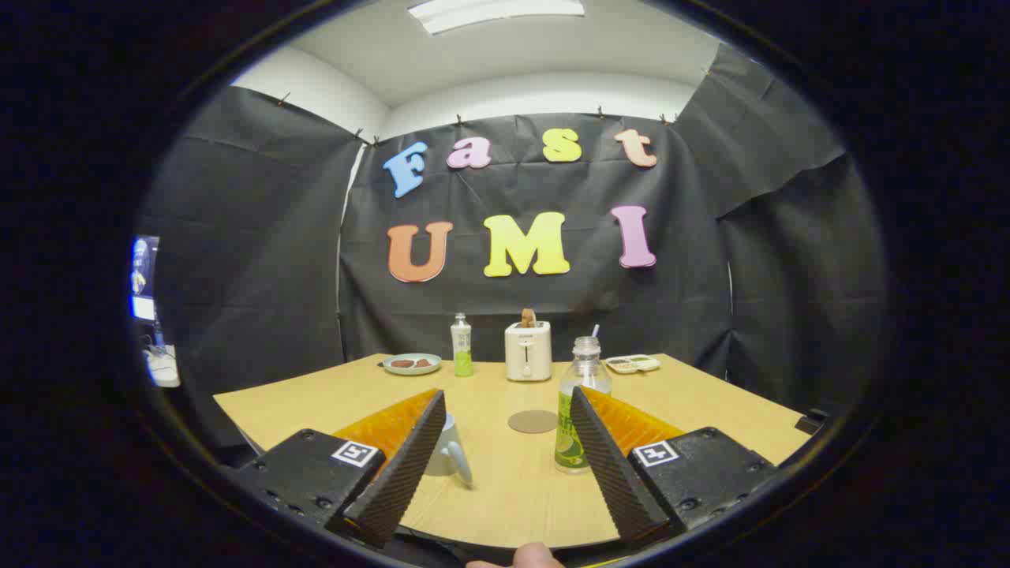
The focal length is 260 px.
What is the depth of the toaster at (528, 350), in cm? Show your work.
True span ≈ 12.4 cm
Opposite edges: (505, 352), (551, 350)
Span in the image = √((551 - 505)² + (352 - 350)²) = 46 px
Distance from the camera = focal length · true span / span in the image = 260 · 12.4 / 46 = 70.1 cm
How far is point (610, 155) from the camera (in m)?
0.990
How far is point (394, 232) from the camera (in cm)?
105.3
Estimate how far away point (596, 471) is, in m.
0.078
